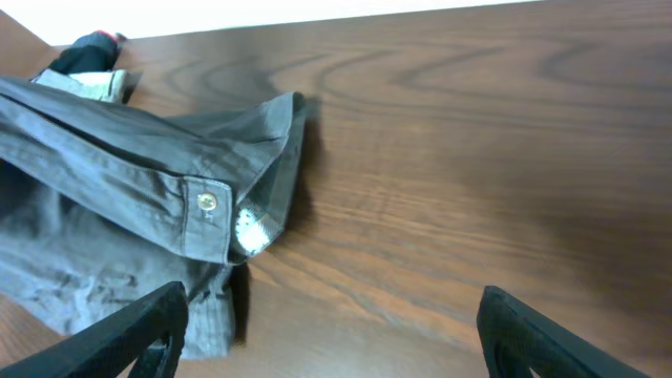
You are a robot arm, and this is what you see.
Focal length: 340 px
### Which of the grey cloth at (108, 210) and the button at (206, 198) has the smaller distance to the fingertips? Reply in plain English.
Should be the button.

